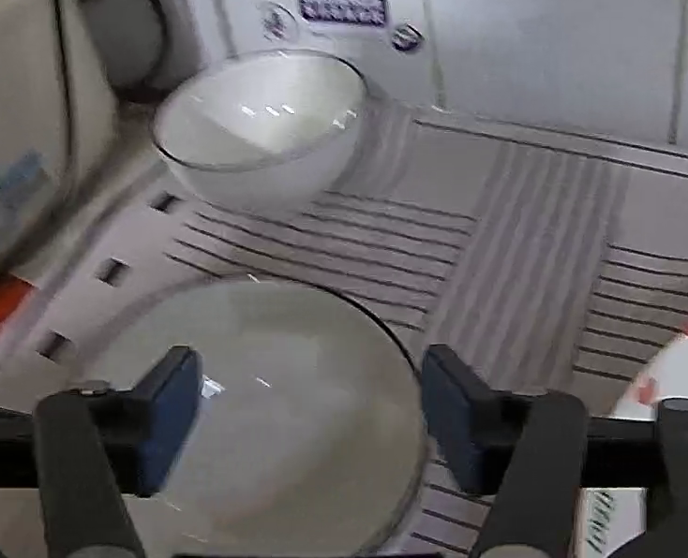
The distance from the camera to the surface at column 253, row 224 is 391 mm.
The estimated depth of the surface at column 665, row 111 from the camera is 368 mm.
Straight-line distance, the surface at column 7, row 75 to the surface at column 253, row 224: 165 mm.
The estimated depth of the surface at column 468, row 227 from the camera is 361 mm.
Looking at the surface at column 607, row 293 and the surface at column 489, row 8, the camera sits closer to the surface at column 607, row 293.
